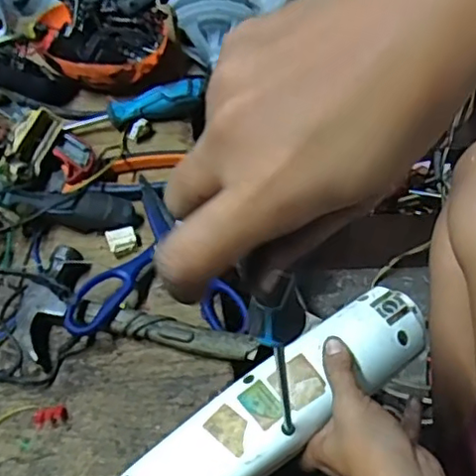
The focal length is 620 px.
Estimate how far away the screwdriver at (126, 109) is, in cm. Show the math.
Edges: (65, 129), (205, 87)
Physical span across the line of sight ≈ 16.1 cm
Apparent span = √((205 − 65)² + (129 − 87)²) = 146 px
Depth = focal length × physical span / apparent span = 620 × 16.1 / 146 = 68.4 cm
